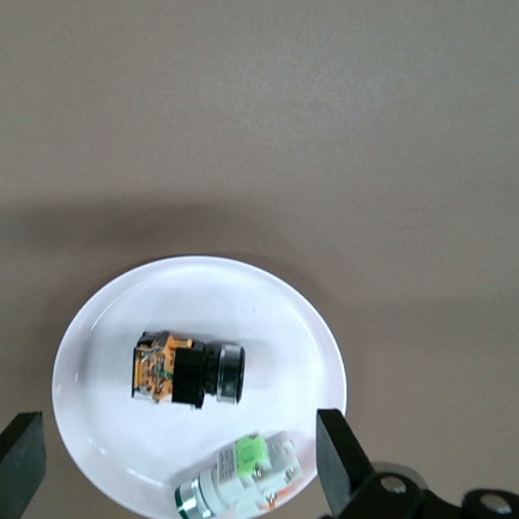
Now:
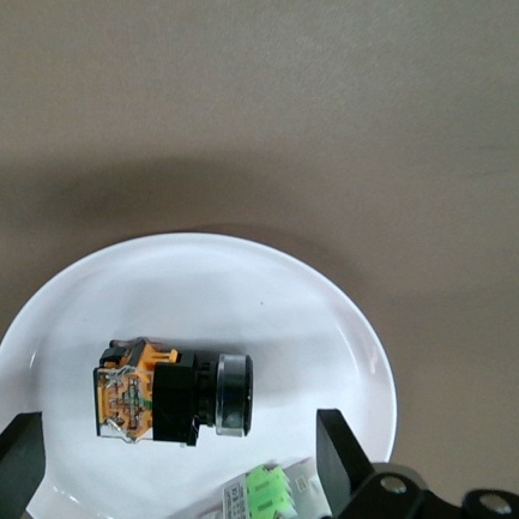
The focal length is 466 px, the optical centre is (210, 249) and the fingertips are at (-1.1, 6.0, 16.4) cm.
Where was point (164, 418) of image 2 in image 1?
[181, 386]
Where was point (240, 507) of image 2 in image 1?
[230, 462]
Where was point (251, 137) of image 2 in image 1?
[249, 191]
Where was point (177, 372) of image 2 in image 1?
[191, 354]
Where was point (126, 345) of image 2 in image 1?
[155, 335]
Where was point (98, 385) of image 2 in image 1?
[136, 359]
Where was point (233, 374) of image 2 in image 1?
[231, 358]
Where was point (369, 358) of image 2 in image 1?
[330, 357]
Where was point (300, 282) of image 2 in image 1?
[283, 297]
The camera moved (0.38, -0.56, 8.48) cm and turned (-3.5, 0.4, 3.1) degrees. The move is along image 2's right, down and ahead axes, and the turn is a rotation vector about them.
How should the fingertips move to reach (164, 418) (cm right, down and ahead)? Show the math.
Match in image 1: (181, 386)
Lens distortion: small
Without the rotation = (181, 386) rotated by (3.5, -0.4, -3.1) degrees = (185, 357)
Shift in y = 357 - 418 = -61 px
Pixels from centre = 357 - 249 = 108 px
Depth = (focal length * move down - pixels from centre * move ahead) / shift = (466 * (-0.56) - 108 * 8.48) / (-61) = (-260.96 - 915.84) / (-61) = -1176.8 / (-61) = 19.3 cm
Right of the camera = (x - centre x) * depth / focal length = (164 - 210) * 19.3 / 466 = -1.9 cm
Down from the camera = (y - centre y) * depth / focal length = (418 - 249) * 19.3 / 466 = 7.0 cm
Offset = (right, down, depth) - fingertips = (-1.9, 7.0, 19.3) - (-1.1, 6.0, 16.4) = (-0.8, 1.0, 2.9) cm
Between the fingers? no
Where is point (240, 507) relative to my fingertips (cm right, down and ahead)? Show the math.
Match in image 1: (230, 462)
Lens distortion: small
Without the rotation = (230, 462) rotated by (3.5, -0.4, -3.1) degrees = (237, 427)
Shift in y = 427 - 507 = -80 px
Pixels from centre = 427 - 249 = 178 px
Depth = (focal length * move down - pixels from centre * move ahead) / shift = (466 * (-0.56) - 178 * 8.48) / (-80) = (-260.96 - 1509.44) / (-80) = -1770.4 / (-80) = 22.1 cm
Right of the camera ≈ 1.5 cm
Down from the camera ≈ 12.4 cm
Offset = (right, down, depth) - fingertips = (1.5, 12.4, 22.1) - (-1.1, 6.0, 16.4) = (2.6, 6.4, 5.7) cm
Between the fingers? no
